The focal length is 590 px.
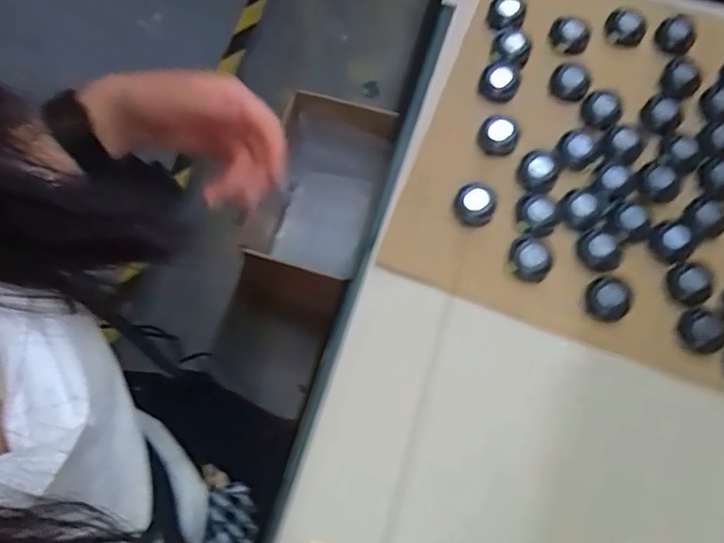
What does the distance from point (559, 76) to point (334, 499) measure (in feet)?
1.150

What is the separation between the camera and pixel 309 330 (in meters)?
1.130

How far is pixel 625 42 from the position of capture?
0.463 meters

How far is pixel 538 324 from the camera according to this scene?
1.274ft

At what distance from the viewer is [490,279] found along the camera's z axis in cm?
39.4

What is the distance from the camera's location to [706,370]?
1.239 ft

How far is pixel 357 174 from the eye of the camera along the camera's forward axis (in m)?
1.003

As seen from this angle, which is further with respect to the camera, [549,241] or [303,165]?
[303,165]

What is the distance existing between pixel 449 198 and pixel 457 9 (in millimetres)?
175

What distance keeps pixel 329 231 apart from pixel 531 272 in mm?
677

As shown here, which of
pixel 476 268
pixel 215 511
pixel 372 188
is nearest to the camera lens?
pixel 476 268

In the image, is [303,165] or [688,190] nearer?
[688,190]

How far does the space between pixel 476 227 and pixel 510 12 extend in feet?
0.618

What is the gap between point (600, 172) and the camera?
0.414 m

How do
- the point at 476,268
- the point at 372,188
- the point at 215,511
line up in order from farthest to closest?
the point at 372,188
the point at 215,511
the point at 476,268

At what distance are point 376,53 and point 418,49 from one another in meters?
0.112

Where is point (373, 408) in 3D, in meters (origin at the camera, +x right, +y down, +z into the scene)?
(0.009, 0.099, 0.428)

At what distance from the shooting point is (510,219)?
0.408 m

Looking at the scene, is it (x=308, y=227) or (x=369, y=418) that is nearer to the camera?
(x=369, y=418)

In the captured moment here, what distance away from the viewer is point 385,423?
426 millimetres

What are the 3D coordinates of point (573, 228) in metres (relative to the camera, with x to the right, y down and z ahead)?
(0.145, -0.029, 0.405)

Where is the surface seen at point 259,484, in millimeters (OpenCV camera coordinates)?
(-87, 179, 498)

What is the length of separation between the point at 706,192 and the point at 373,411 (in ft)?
0.924
